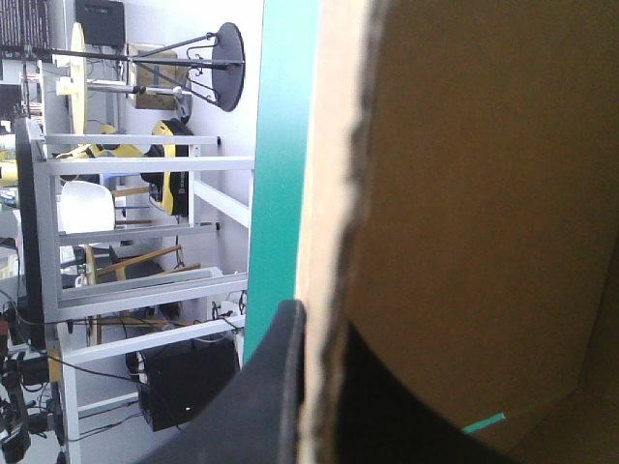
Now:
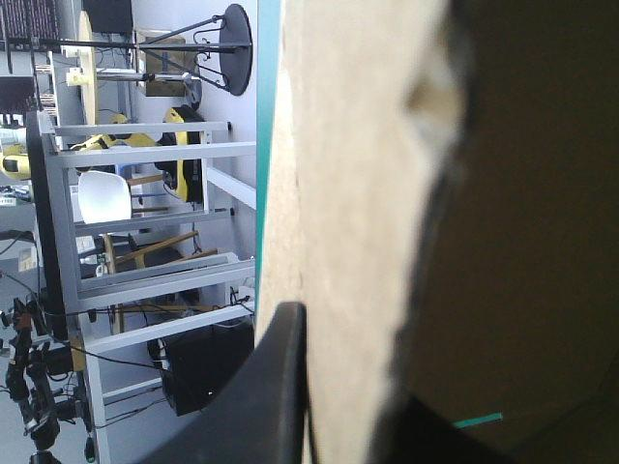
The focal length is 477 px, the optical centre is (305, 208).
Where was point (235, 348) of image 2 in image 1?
[215, 363]
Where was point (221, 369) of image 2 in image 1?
[200, 385]
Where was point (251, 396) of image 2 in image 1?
on the gripper
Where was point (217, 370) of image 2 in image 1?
[195, 386]
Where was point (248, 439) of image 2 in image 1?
on the gripper
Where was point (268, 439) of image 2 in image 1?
on the gripper
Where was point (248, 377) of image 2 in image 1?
on the gripper
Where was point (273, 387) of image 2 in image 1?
on the gripper
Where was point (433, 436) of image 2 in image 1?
on the gripper
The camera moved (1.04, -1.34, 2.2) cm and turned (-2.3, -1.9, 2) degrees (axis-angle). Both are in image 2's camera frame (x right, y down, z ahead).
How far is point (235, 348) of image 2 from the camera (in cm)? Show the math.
In image 1: (215, 363)
Lens distortion: small
Without the rotation = (215, 363) rotated by (2.3, 1.9, -2) degrees = (237, 344)
Shift in y = 344 − 348 = -4 px, too small to triangulate
Depth ≈ 250.7 cm
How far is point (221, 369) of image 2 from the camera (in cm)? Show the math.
In image 1: (200, 385)
Lens distortion: small
Without the rotation = (200, 385) rotated by (2.3, 1.9, -2) degrees = (224, 366)
Shift in x = 224 − 221 = 3 px, too small to triangulate
Depth ≈ 246.6 cm
